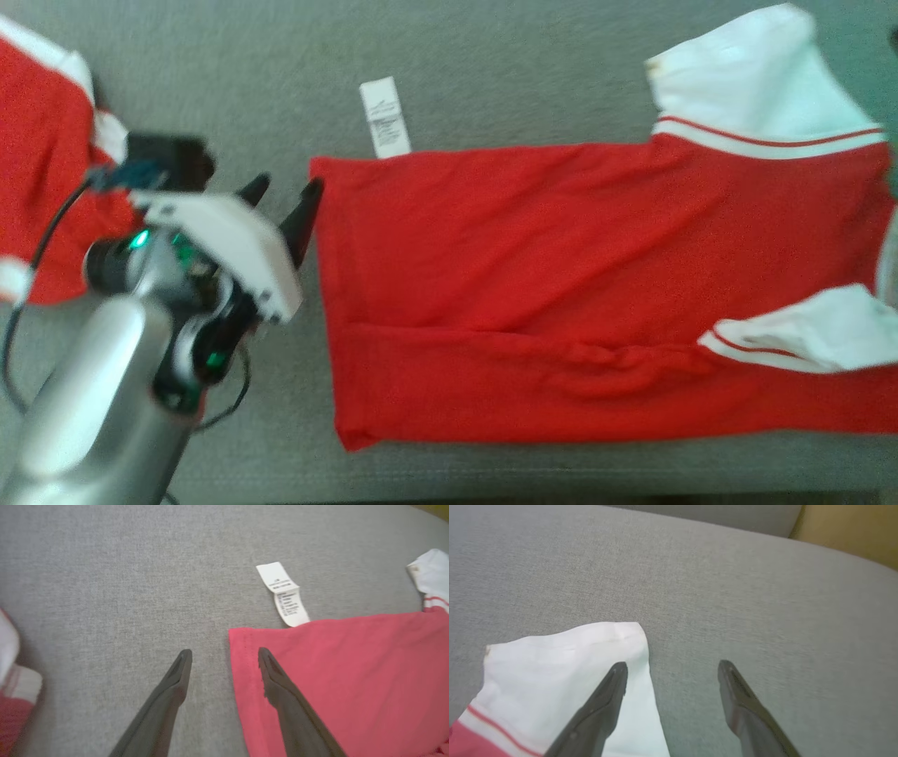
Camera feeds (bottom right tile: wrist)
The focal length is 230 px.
Looking at the white sleeve at 558,672 and the yellow wall at 878,522, the one further back is the yellow wall.
Between the spot at 489,535 and the white sleeve at 558,672, the distance is 189 millimetres.
The picture puts the spot at 571,749 at a depth of 60 millimetres.
The picture puts the spot at 525,712 at a depth of 166 millimetres.
